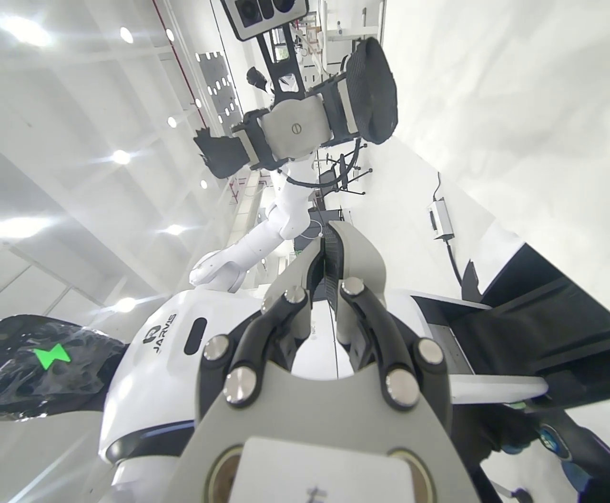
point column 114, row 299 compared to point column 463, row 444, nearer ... Point column 463, row 444
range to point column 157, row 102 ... 4.76 m
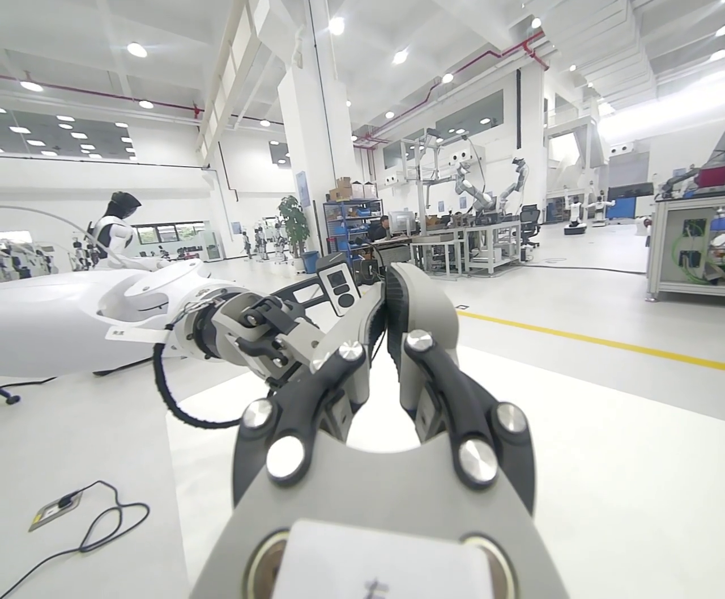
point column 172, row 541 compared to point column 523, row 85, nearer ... Point column 172, row 541
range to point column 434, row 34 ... 4.79 m
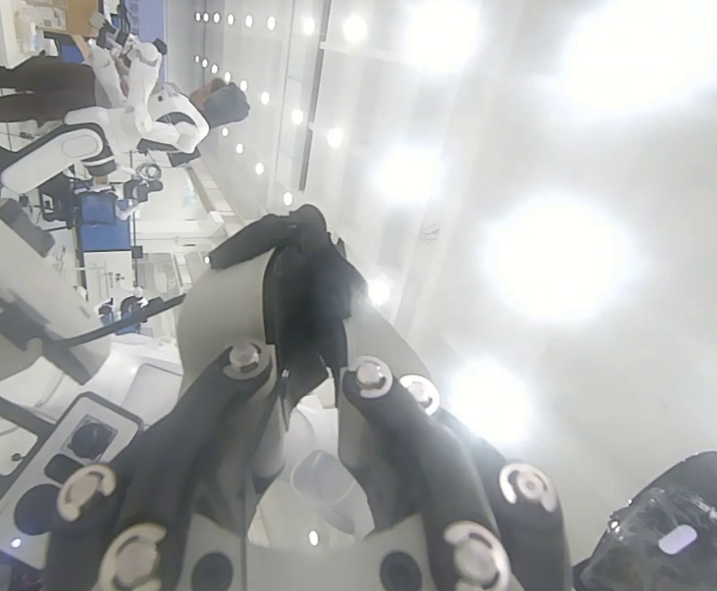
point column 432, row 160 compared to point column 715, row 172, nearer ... Point column 715, row 172
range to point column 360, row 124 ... 5.79 m
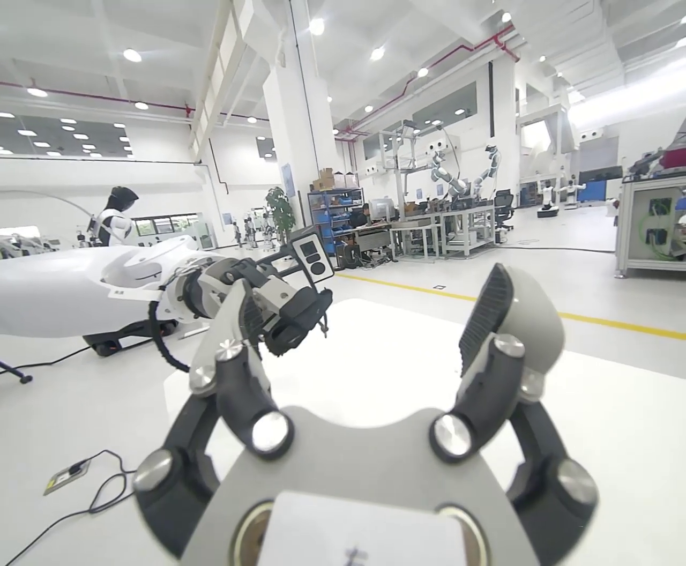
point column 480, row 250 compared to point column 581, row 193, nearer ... Point column 480, row 250
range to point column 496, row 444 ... 0.31 m
